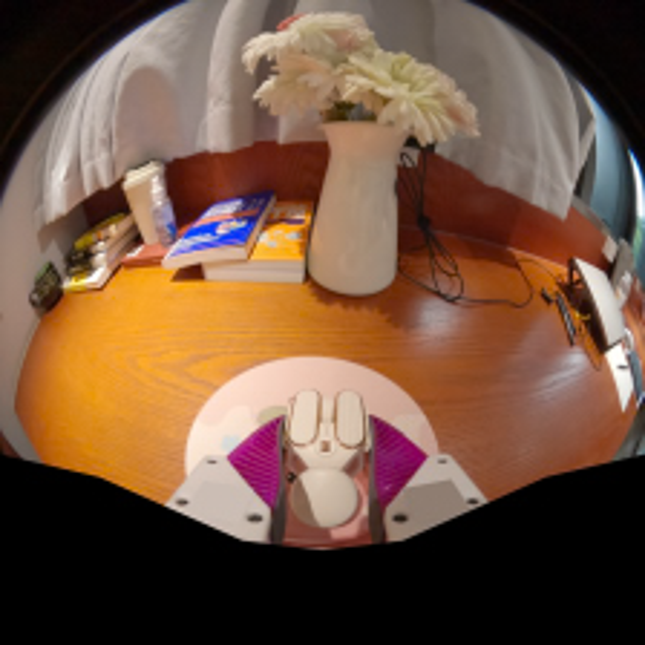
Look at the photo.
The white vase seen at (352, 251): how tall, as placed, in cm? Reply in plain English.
As it sits, the white vase seen at (352, 251) is 21.0 centimetres tall.
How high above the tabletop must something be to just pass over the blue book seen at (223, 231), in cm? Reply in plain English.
The top of the blue book seen at (223, 231) is 6.3 centimetres above the tabletop.
